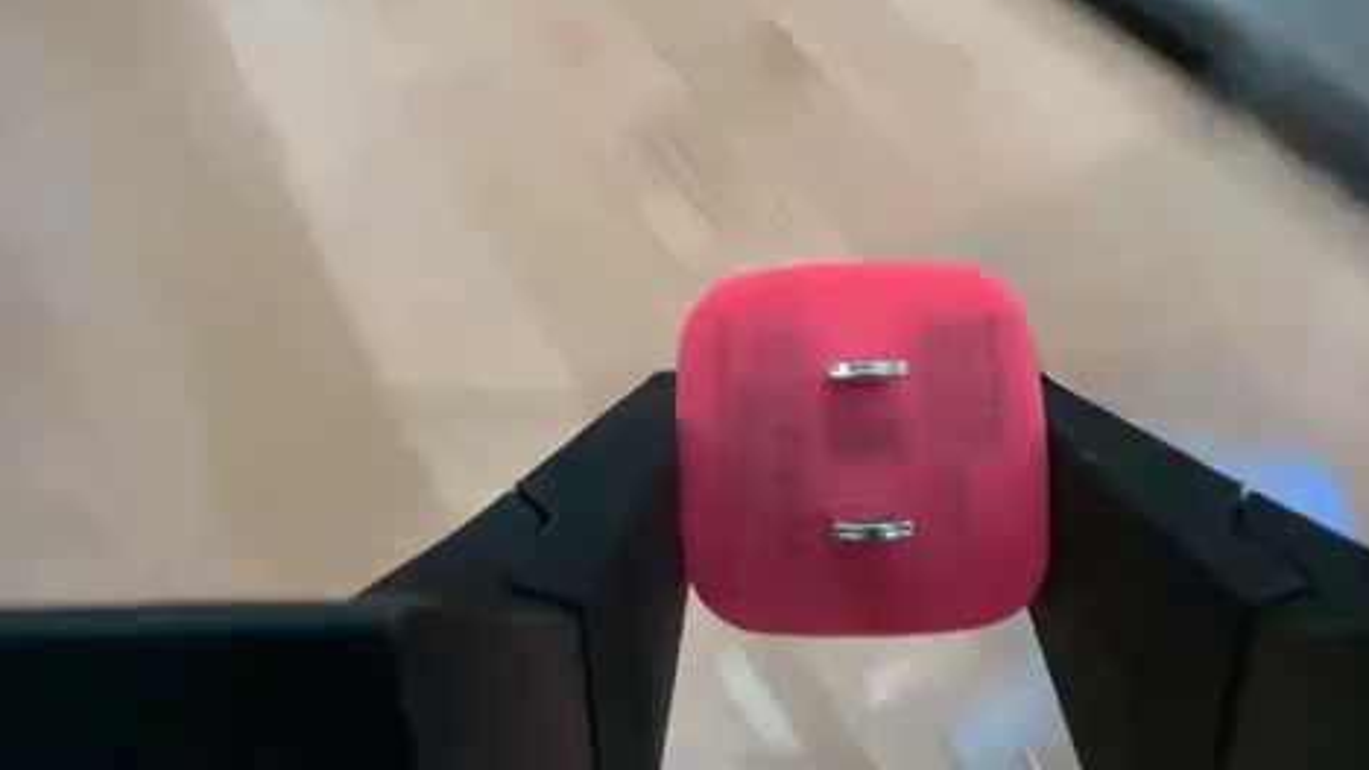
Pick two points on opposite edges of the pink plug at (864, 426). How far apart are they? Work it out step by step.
Physical size ~ 3.5 cm
Endpoints: (864, 262), (864, 633)
Apparent size = 633 - 262 = 371 px
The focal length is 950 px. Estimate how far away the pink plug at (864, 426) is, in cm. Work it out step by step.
Distance = focal length * physical size / apparent size = 950 * 3.5 / 371 = 9.0 cm
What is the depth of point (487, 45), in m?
0.36
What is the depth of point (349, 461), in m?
0.25
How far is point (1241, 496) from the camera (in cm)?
7.3
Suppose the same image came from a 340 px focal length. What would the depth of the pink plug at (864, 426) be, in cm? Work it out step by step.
Distance = focal length * physical size / apparent size = 340 * 3.5 / 371 = 3.2 cm
